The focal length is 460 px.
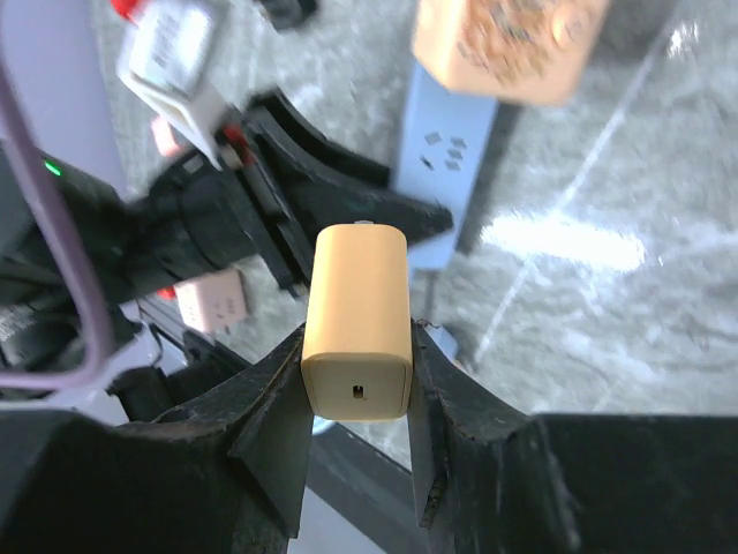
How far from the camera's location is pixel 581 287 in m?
0.245

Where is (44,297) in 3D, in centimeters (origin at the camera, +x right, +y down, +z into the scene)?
(-16.6, 1.1, 22.4)

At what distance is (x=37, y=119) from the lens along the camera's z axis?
619 millimetres

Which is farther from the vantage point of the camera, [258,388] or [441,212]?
[441,212]

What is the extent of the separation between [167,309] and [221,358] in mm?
175

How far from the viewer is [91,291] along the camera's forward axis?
211 mm

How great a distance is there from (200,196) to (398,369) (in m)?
0.175

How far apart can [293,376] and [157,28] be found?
16.5cm

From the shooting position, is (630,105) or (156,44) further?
(630,105)

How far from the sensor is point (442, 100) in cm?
22.7

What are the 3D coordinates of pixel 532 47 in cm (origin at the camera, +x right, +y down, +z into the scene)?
(5.4, -7.9, 15.6)

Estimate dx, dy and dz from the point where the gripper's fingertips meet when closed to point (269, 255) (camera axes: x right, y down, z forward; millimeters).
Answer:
(-51, -28, 87)

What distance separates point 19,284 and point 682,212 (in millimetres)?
303

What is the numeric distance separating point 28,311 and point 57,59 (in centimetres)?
56.9

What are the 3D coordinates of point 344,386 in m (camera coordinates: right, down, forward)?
(-0.008, 0.028, 0.114)

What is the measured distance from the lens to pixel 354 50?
307 mm

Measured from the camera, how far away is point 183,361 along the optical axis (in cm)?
71.8

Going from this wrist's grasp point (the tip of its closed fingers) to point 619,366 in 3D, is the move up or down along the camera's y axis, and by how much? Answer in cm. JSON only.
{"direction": "down", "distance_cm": 3.1}

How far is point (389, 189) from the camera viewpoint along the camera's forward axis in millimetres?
254

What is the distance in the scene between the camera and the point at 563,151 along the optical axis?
0.231 meters

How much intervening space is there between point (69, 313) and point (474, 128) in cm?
23.5

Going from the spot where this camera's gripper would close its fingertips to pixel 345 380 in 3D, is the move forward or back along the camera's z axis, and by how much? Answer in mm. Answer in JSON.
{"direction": "back", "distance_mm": 37}

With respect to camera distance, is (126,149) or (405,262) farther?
(126,149)

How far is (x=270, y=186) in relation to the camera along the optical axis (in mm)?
221

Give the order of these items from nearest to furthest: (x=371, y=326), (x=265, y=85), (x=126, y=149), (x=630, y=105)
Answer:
(x=371, y=326), (x=630, y=105), (x=265, y=85), (x=126, y=149)

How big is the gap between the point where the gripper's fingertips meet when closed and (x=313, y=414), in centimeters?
6.3

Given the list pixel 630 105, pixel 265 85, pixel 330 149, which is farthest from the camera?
pixel 265 85
